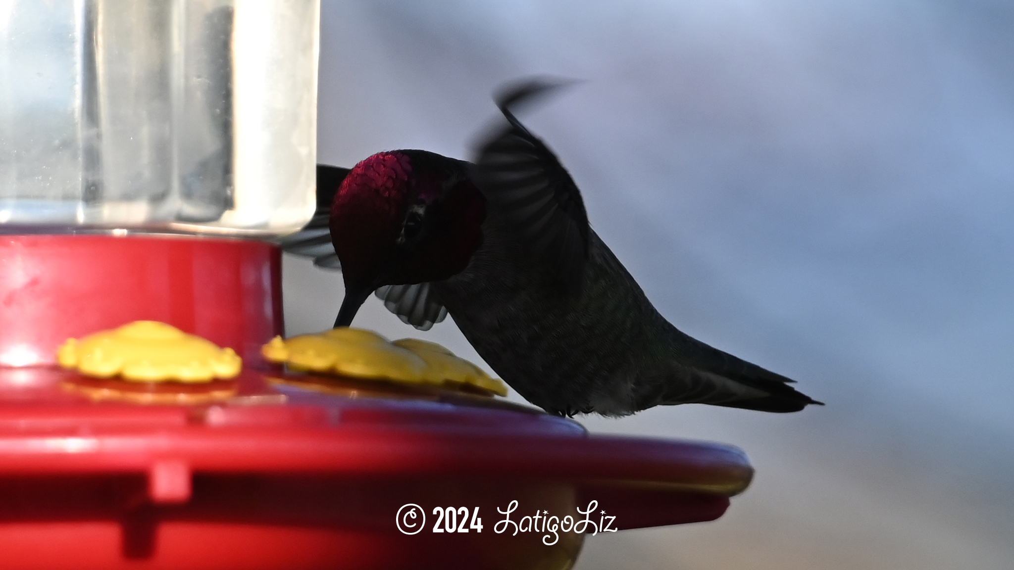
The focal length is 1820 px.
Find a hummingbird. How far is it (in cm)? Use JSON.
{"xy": [517, 275], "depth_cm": 29.2}
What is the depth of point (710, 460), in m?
0.18
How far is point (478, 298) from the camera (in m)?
0.29
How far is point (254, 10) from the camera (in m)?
0.23
